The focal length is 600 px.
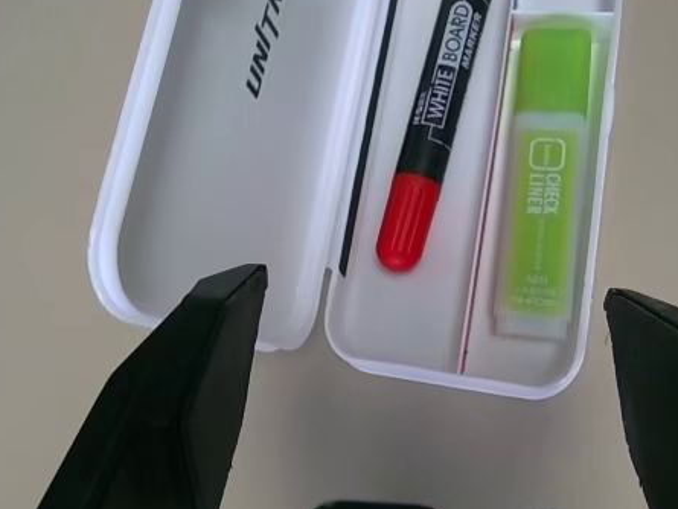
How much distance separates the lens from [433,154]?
0.212 meters

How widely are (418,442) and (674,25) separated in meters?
0.175

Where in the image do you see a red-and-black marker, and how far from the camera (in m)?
[438,107], 0.215 m

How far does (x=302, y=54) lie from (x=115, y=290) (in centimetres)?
10.7

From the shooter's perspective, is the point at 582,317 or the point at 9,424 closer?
the point at 582,317

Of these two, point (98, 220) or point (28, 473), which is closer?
point (98, 220)

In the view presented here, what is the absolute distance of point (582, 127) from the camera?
0.204m

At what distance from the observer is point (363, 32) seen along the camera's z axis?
23.0 cm

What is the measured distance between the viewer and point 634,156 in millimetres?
203

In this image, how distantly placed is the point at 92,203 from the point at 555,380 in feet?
0.646

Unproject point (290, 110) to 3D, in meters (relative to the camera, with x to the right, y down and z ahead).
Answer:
(-0.016, -0.047, 0.203)

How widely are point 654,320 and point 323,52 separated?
0.156m

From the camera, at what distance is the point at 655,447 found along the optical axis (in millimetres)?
93

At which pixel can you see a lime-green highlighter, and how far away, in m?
[546, 169], 0.200 m

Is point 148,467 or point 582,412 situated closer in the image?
point 148,467

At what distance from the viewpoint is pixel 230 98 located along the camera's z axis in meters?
0.179

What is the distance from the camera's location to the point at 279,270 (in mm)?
198

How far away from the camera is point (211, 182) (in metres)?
0.173

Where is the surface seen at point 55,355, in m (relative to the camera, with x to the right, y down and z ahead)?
(-0.111, 0.040, 0.247)
